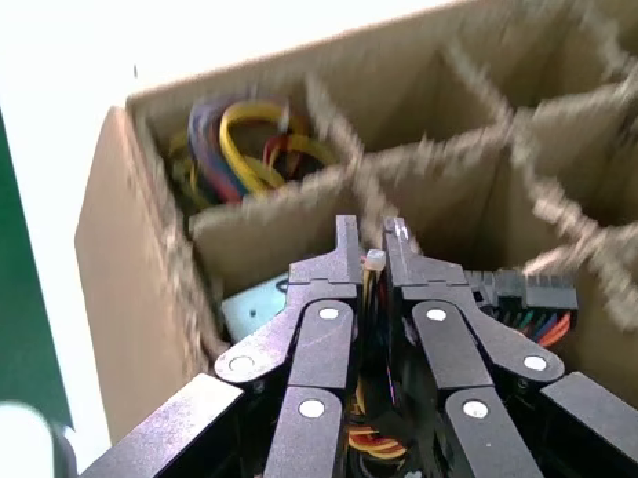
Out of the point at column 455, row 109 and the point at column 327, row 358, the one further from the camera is the point at column 455, row 109.
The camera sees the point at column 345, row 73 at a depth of 360 millimeters.
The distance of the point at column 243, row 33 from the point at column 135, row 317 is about 556 millimeters.
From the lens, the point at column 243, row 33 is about 756 millimeters away.
